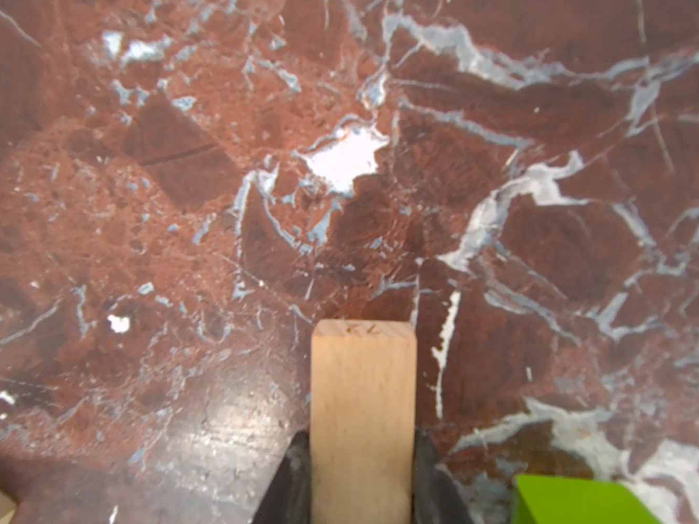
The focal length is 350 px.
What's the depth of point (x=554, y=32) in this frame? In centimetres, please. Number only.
8.6

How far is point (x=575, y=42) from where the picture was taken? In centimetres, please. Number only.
8.6

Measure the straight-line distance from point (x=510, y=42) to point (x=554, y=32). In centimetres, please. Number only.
1.1

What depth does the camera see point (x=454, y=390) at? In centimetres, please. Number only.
9.7

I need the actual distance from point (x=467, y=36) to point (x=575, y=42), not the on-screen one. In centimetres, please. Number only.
2.7

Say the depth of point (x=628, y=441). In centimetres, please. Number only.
9.5

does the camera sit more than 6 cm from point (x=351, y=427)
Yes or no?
yes

